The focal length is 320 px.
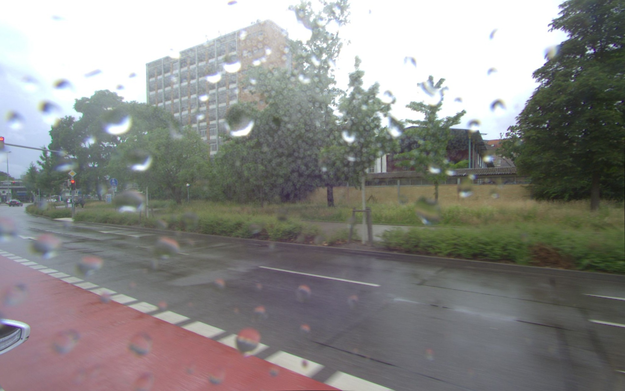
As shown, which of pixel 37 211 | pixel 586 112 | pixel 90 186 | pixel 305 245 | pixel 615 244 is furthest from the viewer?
pixel 90 186

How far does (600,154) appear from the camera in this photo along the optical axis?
14.3 meters

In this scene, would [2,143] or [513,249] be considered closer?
[513,249]

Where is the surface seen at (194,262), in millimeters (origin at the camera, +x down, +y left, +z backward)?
(1473, 2966, -8035)

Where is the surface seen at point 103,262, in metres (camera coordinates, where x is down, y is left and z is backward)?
(1.48, 5.29, -8.06)

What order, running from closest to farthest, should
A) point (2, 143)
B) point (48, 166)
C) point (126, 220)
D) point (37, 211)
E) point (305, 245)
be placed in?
point (305, 245)
point (126, 220)
point (2, 143)
point (48, 166)
point (37, 211)

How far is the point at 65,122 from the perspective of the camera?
5878cm

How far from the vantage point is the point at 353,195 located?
32.7 m

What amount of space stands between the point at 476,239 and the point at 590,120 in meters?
11.3

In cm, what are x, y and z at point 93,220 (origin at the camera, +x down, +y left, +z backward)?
(121, 1475, -2154)

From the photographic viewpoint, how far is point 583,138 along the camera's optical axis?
14.5 m

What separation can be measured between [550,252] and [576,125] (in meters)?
11.2

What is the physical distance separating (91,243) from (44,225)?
11031mm

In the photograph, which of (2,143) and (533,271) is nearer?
(533,271)

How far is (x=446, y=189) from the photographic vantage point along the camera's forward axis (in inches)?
1112

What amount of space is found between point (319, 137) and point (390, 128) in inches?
517

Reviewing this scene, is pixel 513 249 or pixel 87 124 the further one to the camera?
pixel 87 124

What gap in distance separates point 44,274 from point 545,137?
64.6 feet

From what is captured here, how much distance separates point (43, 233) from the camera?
14690 millimetres

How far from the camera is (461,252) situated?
825 cm

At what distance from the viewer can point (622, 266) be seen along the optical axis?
6.31m

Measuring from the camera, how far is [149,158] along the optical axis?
18334 mm

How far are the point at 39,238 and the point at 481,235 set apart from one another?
15.9m
